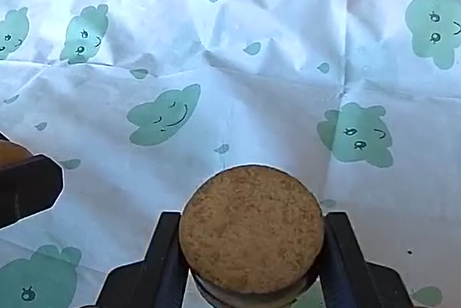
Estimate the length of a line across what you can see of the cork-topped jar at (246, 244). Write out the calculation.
Physical size ≈ 3.2 cm
Opposite edges: (190, 270), (322, 210)
Size in the image = √((322 - 190)² + (270 - 210)²) = 145 px
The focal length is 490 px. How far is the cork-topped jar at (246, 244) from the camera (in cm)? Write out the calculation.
Distance from the camera = focal length × physical size / size in the image = 490 × 3.2 / 145 = 10.8 cm
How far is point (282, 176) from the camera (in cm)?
11.3
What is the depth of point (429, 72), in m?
0.324
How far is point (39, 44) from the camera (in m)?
0.403
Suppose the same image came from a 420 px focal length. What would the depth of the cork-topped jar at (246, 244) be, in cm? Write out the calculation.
Distance from the camera = focal length × physical size / size in the image = 420 × 3.2 / 145 = 9.3 cm
